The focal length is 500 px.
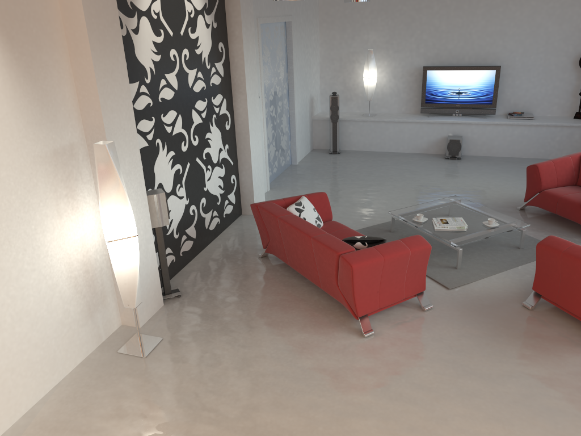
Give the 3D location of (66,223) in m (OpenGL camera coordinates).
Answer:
(-1.72, -0.04, -3.86)

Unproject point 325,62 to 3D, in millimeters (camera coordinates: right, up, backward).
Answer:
(719, 3145, -10197)

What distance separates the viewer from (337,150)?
9.85 meters

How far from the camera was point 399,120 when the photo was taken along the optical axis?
9.53 meters

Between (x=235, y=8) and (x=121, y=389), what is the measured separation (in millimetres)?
4460

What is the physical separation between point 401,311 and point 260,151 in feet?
10.8

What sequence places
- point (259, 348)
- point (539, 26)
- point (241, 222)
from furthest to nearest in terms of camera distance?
point (539, 26)
point (241, 222)
point (259, 348)

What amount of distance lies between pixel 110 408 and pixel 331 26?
837cm

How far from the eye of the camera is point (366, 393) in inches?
145

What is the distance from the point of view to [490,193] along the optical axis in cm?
748

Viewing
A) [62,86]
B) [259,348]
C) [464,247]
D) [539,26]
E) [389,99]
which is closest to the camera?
[62,86]

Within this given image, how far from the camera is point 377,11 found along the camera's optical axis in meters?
9.54

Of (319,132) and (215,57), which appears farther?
(319,132)

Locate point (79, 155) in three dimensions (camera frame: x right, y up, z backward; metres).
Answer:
(-1.65, 0.49, -3.94)

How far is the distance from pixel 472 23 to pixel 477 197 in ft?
12.3

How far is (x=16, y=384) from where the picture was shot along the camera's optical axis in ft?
11.6

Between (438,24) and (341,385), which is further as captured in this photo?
(438,24)

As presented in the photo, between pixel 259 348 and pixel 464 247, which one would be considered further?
pixel 464 247

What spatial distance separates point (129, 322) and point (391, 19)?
24.9 ft

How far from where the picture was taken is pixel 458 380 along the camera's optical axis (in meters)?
3.77

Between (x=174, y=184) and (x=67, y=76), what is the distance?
177 centimetres

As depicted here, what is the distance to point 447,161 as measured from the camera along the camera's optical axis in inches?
358

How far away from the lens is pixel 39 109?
353 centimetres
